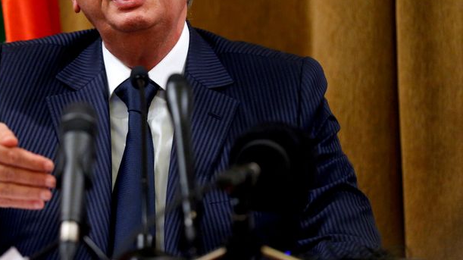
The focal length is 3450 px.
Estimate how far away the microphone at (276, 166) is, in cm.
339.6
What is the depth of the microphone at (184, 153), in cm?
338.3
